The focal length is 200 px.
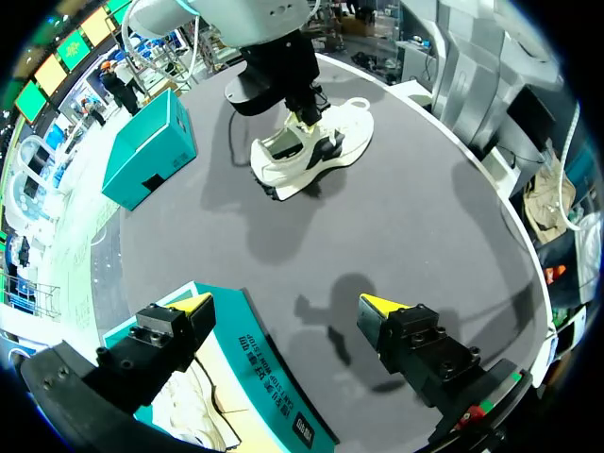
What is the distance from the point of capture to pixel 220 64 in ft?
7.168

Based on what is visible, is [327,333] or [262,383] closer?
[262,383]

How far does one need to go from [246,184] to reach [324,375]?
15.88 inches

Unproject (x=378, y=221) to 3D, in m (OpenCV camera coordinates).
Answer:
(0.149, -0.009, 0.339)

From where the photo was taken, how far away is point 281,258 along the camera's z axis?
0.348 m

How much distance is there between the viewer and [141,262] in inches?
15.99

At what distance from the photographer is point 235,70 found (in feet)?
2.362

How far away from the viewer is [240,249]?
0.368 m

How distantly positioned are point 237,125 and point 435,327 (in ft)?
1.999

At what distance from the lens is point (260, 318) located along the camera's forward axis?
315mm

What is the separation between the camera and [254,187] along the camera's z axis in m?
0.414

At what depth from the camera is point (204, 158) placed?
48.7cm

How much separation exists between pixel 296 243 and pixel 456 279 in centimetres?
31.1

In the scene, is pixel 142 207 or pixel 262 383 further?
pixel 142 207

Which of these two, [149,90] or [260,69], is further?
[149,90]

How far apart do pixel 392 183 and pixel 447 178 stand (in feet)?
0.485

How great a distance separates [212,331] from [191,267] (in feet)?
0.752

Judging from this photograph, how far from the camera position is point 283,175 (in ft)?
1.123

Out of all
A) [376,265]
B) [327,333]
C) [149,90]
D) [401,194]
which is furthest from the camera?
[149,90]

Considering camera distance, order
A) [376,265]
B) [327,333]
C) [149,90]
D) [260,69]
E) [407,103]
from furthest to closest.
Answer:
[149,90] > [407,103] > [376,265] > [327,333] > [260,69]

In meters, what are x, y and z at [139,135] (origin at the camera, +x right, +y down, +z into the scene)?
(-0.659, -0.382, 0.582)

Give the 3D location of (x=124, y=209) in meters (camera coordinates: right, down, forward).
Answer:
(-0.595, -0.056, 0.500)

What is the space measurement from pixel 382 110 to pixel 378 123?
62mm
